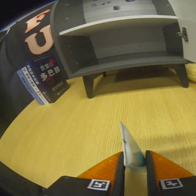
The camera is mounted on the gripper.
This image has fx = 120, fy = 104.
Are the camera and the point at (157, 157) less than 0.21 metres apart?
Yes.

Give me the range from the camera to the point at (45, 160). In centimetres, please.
Estimated at 21.4 centimetres.

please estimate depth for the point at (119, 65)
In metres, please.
0.304 metres, roughly.

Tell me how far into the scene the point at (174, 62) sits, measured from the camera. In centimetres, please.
It's roughly 26.0 centimetres from the lens.

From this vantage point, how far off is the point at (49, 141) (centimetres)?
About 26.2 centimetres from the camera.

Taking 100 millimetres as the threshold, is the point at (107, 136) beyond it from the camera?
Yes.

